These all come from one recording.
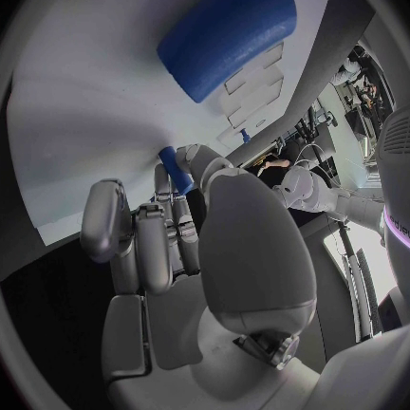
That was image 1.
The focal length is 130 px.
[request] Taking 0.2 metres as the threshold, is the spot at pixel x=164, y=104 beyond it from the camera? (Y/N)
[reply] N
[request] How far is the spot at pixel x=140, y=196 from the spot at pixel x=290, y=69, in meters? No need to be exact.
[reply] ~0.28 metres
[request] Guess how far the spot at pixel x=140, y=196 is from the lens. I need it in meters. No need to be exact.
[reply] ~0.22 metres
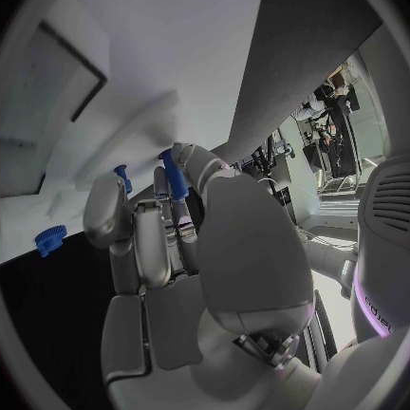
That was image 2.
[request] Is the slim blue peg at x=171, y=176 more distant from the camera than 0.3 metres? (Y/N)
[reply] N
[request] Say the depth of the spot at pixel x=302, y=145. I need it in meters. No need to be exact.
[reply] ~2.25 metres
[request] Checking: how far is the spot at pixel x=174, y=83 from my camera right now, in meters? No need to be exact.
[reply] ~0.06 metres
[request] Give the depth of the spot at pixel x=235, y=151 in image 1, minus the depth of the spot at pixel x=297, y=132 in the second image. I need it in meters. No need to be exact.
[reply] -1.84 metres
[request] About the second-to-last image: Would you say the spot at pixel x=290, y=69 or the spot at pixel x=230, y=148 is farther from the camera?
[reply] The spot at pixel x=230, y=148
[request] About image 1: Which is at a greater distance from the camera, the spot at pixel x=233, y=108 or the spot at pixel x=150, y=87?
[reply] The spot at pixel x=233, y=108
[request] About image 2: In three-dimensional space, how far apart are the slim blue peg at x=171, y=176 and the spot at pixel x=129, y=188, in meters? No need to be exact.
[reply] ~0.04 metres
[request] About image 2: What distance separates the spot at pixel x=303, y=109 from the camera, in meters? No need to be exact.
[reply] ~1.57 metres
